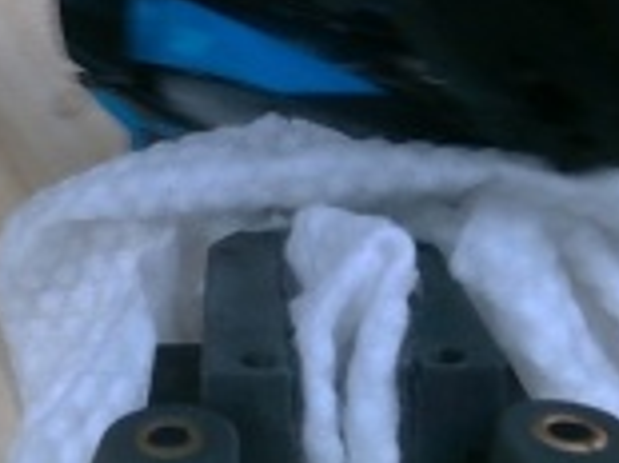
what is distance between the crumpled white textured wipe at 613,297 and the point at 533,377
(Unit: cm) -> roughly 1 cm
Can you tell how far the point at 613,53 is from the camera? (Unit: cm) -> roughly 7 cm
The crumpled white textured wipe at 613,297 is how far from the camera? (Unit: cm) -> roughly 8 cm
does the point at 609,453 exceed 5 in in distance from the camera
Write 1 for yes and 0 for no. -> 0
